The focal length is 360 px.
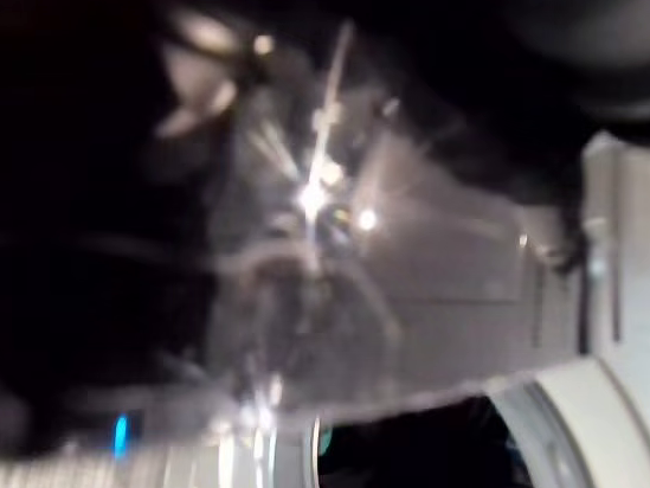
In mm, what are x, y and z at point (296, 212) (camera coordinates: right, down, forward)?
(-13, -14, 156)

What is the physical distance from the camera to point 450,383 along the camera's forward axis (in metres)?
0.188

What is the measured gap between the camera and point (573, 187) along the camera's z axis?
13.4 cm

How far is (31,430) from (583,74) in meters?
0.195

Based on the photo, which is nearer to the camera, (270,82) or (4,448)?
(4,448)

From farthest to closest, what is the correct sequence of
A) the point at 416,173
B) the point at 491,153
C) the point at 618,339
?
the point at 618,339 → the point at 416,173 → the point at 491,153

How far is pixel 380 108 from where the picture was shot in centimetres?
14.2

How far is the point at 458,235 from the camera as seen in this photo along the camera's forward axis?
152mm

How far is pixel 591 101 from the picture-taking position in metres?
0.088

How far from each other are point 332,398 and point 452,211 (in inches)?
4.55

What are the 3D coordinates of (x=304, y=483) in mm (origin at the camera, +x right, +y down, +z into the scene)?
(-23, 271, 401)

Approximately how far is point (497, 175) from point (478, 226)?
0.83 inches

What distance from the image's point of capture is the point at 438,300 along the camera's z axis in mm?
196

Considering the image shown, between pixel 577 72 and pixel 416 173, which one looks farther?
pixel 416 173

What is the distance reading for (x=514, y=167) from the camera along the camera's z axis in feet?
0.440

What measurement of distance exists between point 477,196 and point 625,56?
60 millimetres

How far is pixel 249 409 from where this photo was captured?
17.7 centimetres

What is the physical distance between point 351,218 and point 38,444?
133mm

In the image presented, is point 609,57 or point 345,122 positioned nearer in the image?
point 609,57

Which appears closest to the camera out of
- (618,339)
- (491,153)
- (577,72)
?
(577,72)

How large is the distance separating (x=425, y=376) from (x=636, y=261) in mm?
150

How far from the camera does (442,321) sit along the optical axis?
20.0 centimetres

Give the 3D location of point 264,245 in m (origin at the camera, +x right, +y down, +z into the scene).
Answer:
(-0.028, 0.000, 0.167)
